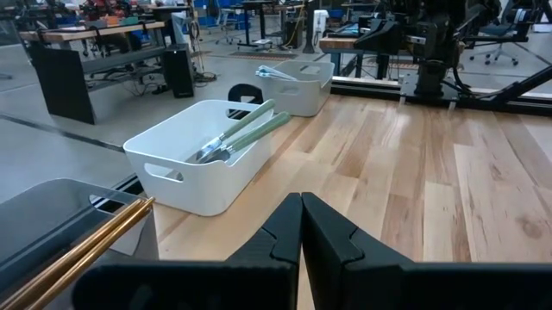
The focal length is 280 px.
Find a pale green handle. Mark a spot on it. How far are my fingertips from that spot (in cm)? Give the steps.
Where the fingertips would meet: pixel (303, 206), depth ≈ 11.0 cm
Pale green handle: pixel (267, 106), depth ≈ 43.9 cm
Ahead = object depth − fingertip depth = 43.9 − 11.0 = 32.9 cm
Right of the fingertips ≈ -2.6 cm
Down from the fingertips ≈ -9.9 cm
Total distance = √(ahead² + right² + down²) = √(32.9² + (-2.6)² + (-9.9)²) = 34.5 cm
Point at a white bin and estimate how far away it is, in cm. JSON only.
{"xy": [203, 123], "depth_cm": 48.9}
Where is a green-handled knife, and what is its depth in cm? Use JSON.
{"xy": [269, 126], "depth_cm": 41.1}
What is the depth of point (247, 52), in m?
5.54
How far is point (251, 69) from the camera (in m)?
4.51
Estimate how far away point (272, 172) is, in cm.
43.0
